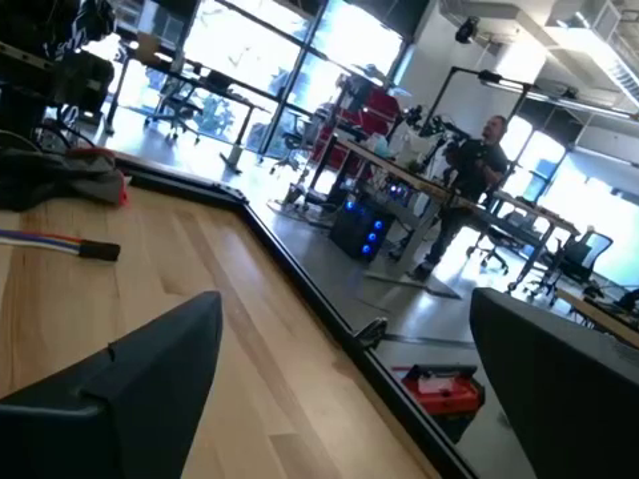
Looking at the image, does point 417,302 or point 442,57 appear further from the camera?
point 442,57

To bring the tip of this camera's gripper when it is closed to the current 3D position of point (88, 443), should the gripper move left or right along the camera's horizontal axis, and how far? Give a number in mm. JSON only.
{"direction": "left", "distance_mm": 41}

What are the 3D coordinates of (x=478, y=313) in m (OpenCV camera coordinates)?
(0.038, 0.018, 0.101)

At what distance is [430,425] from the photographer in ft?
1.245

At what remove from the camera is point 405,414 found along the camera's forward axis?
394mm

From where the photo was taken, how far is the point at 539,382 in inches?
3.06

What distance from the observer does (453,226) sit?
113.14 inches

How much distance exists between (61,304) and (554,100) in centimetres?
531.5

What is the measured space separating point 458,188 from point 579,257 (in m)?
1.670

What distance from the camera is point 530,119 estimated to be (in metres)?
4.671

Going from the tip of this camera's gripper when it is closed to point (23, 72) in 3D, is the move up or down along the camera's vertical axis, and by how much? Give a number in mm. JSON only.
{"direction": "up", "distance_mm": 201}

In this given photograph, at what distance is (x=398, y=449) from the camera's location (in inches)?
14.46

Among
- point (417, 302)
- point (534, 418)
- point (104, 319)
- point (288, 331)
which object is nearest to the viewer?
point (534, 418)

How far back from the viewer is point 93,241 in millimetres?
478

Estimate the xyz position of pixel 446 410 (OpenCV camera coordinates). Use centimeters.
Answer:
(38.0, 51.0, 126.5)

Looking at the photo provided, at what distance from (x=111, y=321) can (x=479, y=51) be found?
5190mm

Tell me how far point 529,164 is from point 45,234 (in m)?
5.030

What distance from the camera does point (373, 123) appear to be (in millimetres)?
3140

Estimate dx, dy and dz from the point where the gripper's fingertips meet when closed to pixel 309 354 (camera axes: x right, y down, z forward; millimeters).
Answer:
(-23, 105, 347)

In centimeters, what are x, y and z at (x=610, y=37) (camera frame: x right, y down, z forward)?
(256.7, -177.9, 367.2)

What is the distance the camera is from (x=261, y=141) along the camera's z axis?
12.368ft

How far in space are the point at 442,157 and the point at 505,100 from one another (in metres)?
2.284

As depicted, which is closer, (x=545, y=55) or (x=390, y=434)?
(x=390, y=434)

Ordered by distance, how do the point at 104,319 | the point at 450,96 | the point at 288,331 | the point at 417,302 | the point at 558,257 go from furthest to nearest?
the point at 450,96, the point at 558,257, the point at 417,302, the point at 288,331, the point at 104,319

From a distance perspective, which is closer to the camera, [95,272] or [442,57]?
[95,272]

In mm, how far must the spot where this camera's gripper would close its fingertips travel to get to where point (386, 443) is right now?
306
